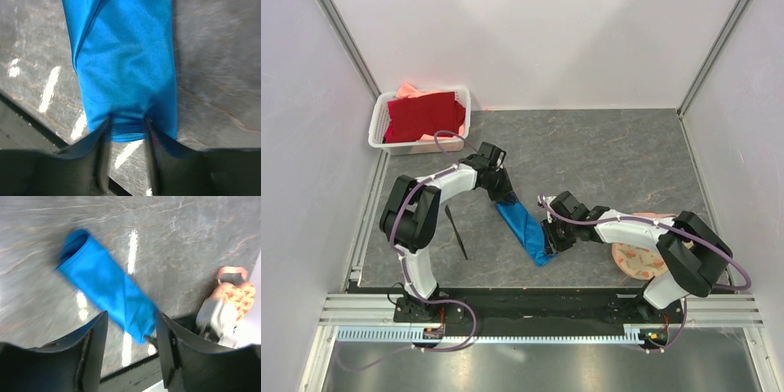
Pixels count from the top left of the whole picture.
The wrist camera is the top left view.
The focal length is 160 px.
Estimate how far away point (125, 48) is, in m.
0.126
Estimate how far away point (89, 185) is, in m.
0.068
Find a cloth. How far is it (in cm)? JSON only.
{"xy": [127, 61], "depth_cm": 12.9}
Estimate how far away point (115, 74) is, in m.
0.134
